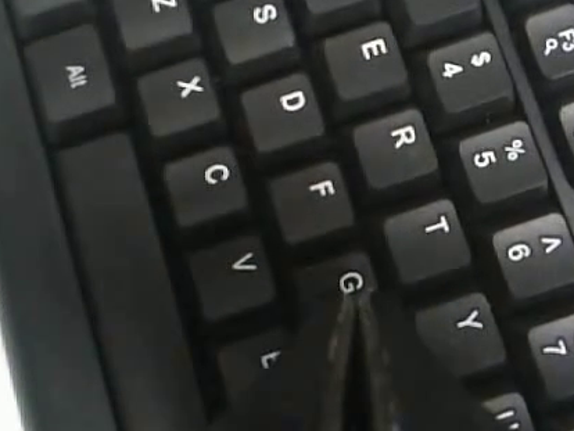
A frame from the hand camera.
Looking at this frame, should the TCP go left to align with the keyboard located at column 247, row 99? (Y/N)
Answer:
Y.
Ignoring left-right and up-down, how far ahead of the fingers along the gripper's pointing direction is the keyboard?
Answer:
3.2 cm.
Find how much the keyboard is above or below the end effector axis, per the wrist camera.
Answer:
Up by 4.3 cm.
